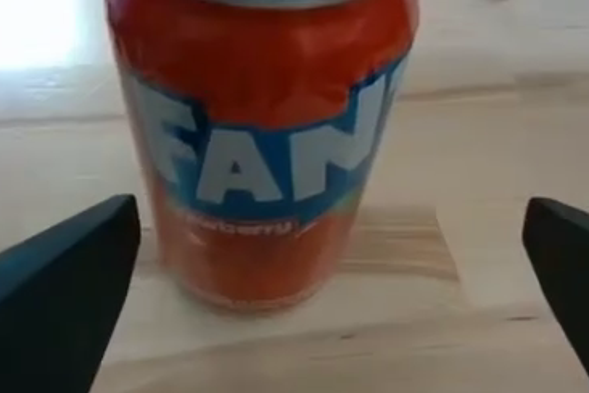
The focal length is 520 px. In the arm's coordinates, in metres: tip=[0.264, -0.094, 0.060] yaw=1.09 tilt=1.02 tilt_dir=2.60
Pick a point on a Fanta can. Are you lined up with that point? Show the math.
Fanta can: pixel (261, 74)
Where the gripper would land if lowered straight down: (293, 331)
Offset right in the picture ≈ -0.017 m
Offset up in the picture ≈ 0.015 m
Picture right, in the arm's axes = (cos(yaw), sin(yaw)) = (cos(1.09), sin(1.09)) = (0.462, 0.887)
Picture up, in the arm's axes = (-sin(yaw), cos(yaw)) = (-0.887, 0.462)
Move = offset right × picture right + offset up × picture up = -0.017 × (0.462, 0.887) + 0.015 × (-0.887, 0.462) = (-0.021, -0.008) m
New position = tip + move = (0.264, -0.094) + (-0.021, -0.008) = (0.243, -0.102) m
Distance to move = √((-0.021)² + (-0.008)²) = 0.022 m
Lined up (within 0.02 m)? 0.022 ≥ 0.02, so no
